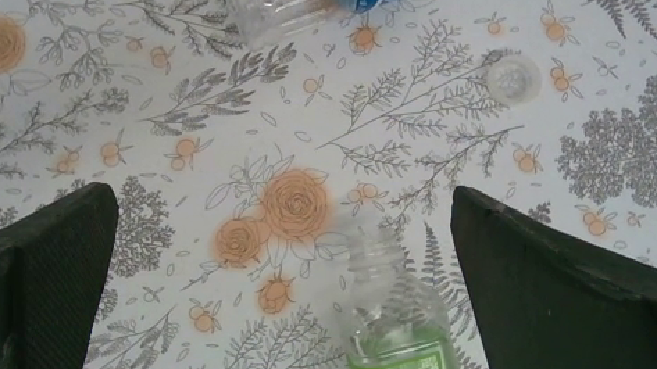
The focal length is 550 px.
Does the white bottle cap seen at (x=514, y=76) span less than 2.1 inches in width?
Yes
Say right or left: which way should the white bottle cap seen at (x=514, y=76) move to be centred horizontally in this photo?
Left
